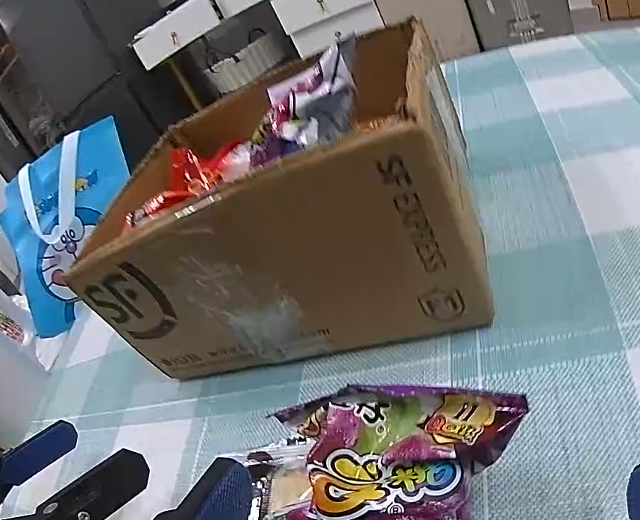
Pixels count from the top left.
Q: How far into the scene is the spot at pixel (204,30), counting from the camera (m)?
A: 1.785
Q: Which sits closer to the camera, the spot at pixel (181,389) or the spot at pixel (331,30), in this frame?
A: spot at pixel (181,389)
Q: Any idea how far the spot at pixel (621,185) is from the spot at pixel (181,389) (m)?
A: 0.307
